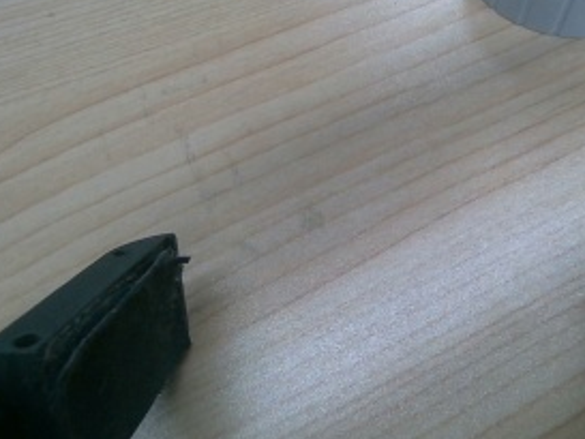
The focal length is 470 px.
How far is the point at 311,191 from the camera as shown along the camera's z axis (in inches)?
4.34

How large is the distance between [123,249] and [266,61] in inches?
2.93

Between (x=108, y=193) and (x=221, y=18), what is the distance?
0.209 ft

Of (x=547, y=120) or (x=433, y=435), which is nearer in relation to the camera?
(x=433, y=435)

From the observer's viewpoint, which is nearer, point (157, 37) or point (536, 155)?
point (536, 155)

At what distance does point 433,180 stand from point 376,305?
0.111 ft

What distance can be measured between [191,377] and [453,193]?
0.227ft

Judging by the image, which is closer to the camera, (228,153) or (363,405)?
(363,405)

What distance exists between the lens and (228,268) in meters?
0.10

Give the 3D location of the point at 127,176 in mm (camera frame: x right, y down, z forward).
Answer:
(-39, -10, 119)

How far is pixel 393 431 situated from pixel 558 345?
0.04 m

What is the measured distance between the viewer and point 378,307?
9.5cm

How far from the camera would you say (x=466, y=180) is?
0.350 ft

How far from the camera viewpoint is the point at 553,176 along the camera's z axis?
10.4 centimetres

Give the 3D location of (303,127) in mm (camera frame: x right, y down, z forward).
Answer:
(3, -23, 119)

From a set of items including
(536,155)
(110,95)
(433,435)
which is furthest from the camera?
(110,95)

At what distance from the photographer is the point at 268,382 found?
0.09 meters

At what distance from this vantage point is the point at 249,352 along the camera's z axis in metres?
0.10

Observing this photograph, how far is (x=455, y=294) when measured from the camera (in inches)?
3.71

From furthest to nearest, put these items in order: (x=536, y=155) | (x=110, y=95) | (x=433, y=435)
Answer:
(x=110, y=95) > (x=536, y=155) > (x=433, y=435)

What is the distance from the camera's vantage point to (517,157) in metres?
0.11

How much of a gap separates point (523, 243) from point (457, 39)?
6.5 centimetres

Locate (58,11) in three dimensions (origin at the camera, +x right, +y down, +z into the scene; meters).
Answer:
(-0.070, -0.063, 0.151)
